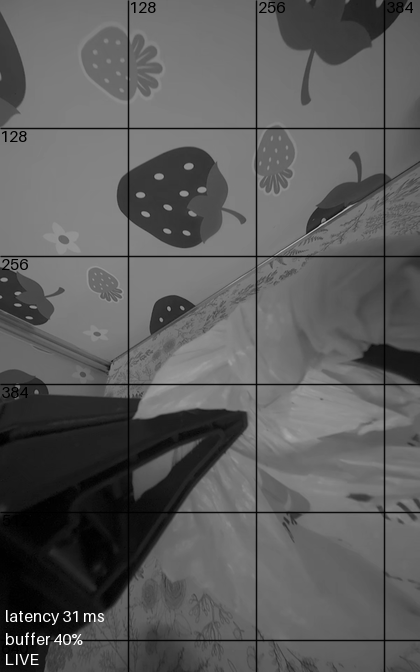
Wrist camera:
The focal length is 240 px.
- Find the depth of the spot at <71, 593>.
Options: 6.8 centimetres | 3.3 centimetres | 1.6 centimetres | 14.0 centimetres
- 6.8 centimetres
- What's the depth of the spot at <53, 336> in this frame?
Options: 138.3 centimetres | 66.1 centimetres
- 66.1 centimetres
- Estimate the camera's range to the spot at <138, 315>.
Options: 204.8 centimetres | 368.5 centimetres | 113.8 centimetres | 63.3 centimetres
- 63.3 centimetres
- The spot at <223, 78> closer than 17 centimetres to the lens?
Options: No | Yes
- No
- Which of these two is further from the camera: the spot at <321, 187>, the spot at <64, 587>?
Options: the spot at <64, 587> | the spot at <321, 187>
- the spot at <321, 187>
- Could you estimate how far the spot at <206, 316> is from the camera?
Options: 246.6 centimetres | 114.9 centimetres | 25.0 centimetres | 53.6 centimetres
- 53.6 centimetres
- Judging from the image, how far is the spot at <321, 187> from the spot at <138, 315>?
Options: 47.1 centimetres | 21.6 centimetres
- 47.1 centimetres
